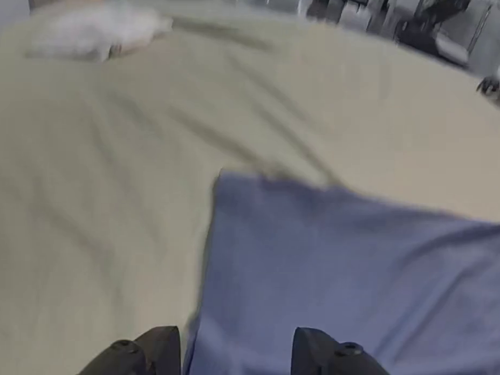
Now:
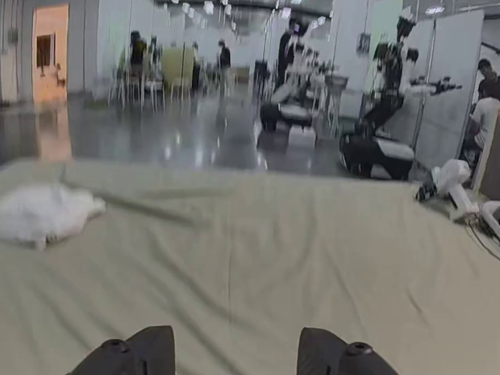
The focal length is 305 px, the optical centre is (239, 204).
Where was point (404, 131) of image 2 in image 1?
[462, 36]
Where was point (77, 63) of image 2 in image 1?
out of view
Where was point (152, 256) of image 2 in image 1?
[231, 68]
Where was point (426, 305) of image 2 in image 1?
[493, 173]
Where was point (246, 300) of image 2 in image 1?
[333, 117]
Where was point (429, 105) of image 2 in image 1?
[493, 19]
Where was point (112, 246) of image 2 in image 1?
[185, 57]
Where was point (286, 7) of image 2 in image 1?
out of view
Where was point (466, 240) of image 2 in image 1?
out of view
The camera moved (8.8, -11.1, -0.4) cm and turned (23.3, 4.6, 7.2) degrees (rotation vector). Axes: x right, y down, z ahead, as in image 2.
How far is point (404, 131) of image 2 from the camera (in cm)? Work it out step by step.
Same point in image 1: (462, 36)
Lens distortion: too large to triangulate
Estimated depth ≈ 351.2 cm
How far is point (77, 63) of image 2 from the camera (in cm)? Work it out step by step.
Same point in image 1: out of view, so can't triangulate
Estimated depth ≈ 565.7 cm
